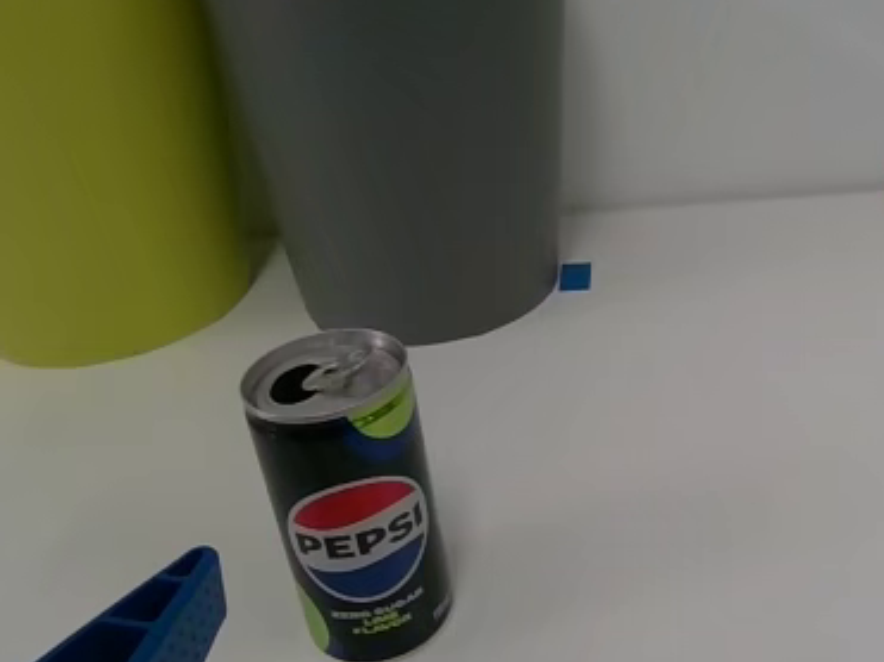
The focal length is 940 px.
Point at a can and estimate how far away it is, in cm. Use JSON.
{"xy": [339, 444], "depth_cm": 27.5}
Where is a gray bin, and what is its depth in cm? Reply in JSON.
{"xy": [399, 94], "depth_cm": 44.2}
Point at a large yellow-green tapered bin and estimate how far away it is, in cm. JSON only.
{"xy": [117, 179], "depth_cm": 48.9}
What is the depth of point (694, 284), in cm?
55.6
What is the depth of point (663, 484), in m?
0.391
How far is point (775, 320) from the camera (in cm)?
50.9
